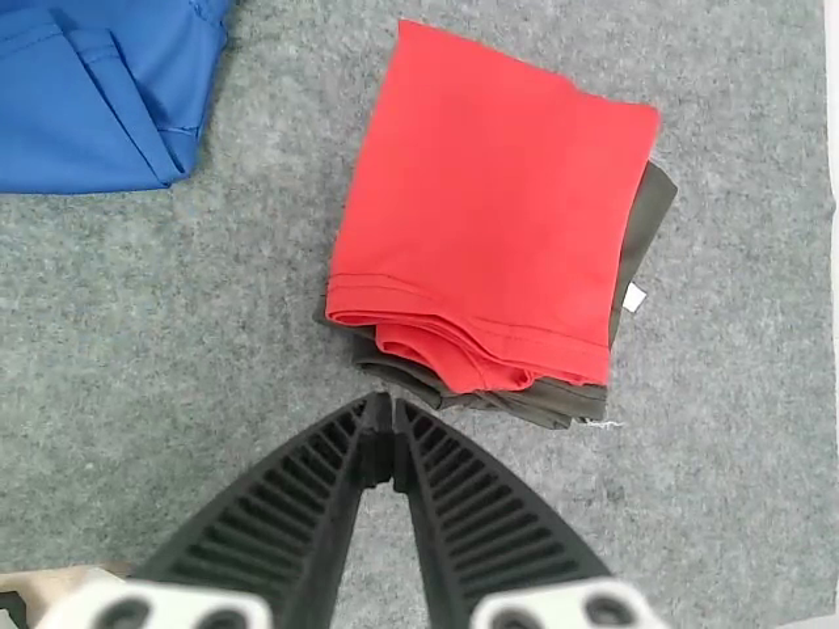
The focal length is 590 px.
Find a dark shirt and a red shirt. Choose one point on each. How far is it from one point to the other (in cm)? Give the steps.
Dark shirt: at (641, 220), depth ≈ 32.9 cm
Red shirt: at (498, 223), depth ≈ 28.8 cm
Offset across the image ≈ 8.4 cm
Depth offset = 32.9 - 28.8 = 4.1 cm
Straight-line distance = sqrt(offset across the image^2 + depth offset^2) = sqrt(8.4^2 + 4.1^2) = 9.3 cm
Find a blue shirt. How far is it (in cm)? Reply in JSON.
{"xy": [92, 92], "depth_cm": 25.0}
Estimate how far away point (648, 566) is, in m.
0.37
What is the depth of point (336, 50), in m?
0.30
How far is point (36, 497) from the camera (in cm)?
24.9
